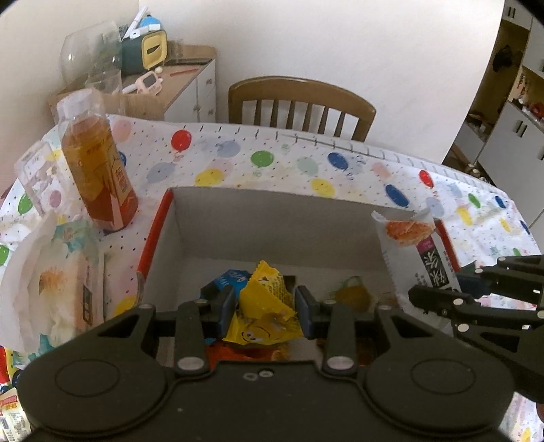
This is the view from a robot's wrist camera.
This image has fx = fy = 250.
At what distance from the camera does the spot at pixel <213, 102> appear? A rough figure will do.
901 mm
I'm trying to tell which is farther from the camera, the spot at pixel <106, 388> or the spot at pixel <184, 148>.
the spot at pixel <184, 148>
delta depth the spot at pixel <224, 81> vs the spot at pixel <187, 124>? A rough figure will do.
473 mm
